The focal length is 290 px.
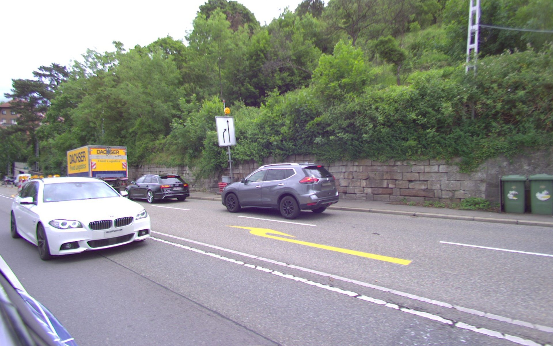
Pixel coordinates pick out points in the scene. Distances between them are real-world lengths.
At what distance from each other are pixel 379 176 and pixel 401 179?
0.82m

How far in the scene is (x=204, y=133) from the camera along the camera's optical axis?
18.7 metres

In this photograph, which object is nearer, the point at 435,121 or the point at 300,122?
the point at 435,121

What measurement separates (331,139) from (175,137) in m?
14.9

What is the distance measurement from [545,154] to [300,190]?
23.3 ft

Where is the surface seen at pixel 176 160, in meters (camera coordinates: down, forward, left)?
(-0.85, 21.47, 7.12)

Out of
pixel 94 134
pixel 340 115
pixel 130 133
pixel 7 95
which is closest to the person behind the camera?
pixel 340 115

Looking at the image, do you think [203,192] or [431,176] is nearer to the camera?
[431,176]

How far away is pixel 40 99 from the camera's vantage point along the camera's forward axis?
49478 mm

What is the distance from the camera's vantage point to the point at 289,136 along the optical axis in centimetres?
1377

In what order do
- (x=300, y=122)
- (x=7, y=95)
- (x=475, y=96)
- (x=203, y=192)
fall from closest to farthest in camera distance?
(x=475, y=96), (x=300, y=122), (x=203, y=192), (x=7, y=95)

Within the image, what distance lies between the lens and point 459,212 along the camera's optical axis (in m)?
8.54

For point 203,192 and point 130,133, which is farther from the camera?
point 130,133

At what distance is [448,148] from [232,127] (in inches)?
427

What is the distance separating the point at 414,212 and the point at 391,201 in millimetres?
2158

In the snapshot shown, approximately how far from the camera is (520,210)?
8008 mm

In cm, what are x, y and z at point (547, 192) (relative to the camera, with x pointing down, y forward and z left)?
(52, 759, -727)

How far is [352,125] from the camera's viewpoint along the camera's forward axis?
12.1 m

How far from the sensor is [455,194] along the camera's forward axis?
9652 millimetres

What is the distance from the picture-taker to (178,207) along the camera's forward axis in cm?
1281

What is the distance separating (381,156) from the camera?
36.4ft

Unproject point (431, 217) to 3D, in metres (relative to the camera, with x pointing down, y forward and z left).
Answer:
(1.30, 8.38, -4.63)

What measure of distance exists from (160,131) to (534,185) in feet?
80.9
